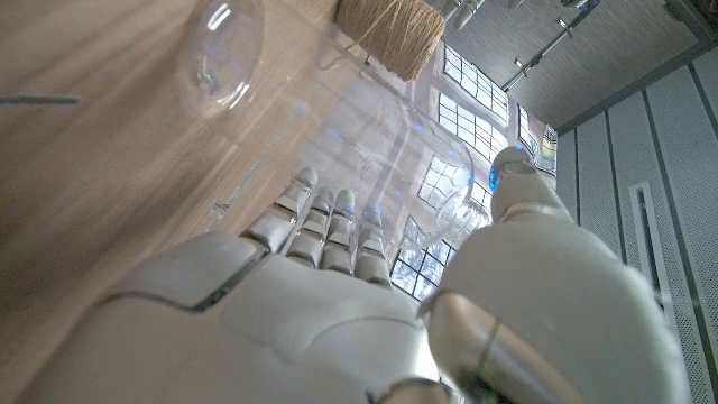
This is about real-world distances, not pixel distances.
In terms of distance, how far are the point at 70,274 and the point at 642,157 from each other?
84.74 inches

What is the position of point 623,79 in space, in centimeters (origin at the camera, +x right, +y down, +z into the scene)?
(168.2, -78.7, 161.5)

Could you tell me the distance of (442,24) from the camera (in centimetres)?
25.6

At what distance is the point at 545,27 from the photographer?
1538 mm

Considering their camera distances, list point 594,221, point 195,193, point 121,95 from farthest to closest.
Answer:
point 594,221, point 195,193, point 121,95

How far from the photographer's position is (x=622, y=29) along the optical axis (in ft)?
4.74

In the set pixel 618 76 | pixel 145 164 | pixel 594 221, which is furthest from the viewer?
pixel 618 76

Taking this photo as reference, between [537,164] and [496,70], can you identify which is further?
[496,70]

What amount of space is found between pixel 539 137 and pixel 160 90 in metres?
1.29

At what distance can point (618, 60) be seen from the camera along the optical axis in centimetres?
154.8

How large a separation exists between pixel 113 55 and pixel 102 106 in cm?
1.6

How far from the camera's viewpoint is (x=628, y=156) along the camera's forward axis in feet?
4.79

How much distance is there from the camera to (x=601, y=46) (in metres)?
1.53

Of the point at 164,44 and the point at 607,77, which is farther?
the point at 607,77

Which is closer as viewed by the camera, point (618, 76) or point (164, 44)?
point (164, 44)

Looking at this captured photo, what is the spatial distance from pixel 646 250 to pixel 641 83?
3.641ft

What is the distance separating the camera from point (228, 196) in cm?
24.1

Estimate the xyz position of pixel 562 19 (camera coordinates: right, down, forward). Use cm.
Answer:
(118.7, -105.2, 148.6)

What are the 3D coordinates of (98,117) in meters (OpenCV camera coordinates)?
(-0.087, -0.028, 0.082)

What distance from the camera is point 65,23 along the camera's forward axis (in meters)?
0.06

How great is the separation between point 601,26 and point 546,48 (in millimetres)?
260

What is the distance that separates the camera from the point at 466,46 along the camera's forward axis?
69.08 inches

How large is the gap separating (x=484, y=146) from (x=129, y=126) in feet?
3.01
